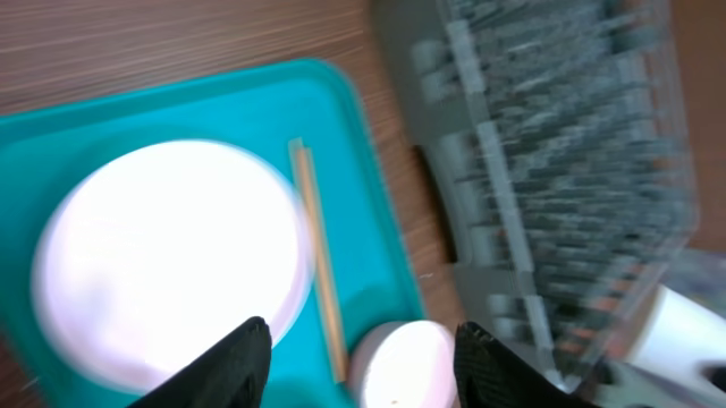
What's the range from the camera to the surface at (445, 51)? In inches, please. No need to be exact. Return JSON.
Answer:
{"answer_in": 13}
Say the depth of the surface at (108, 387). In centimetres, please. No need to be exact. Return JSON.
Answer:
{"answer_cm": 26}
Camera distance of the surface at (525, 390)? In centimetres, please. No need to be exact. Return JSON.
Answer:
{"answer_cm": 6}
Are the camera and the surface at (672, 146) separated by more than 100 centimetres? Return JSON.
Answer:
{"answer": false}
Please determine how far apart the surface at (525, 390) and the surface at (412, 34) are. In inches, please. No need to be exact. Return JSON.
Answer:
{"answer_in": 14}
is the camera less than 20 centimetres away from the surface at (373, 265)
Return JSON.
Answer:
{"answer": false}
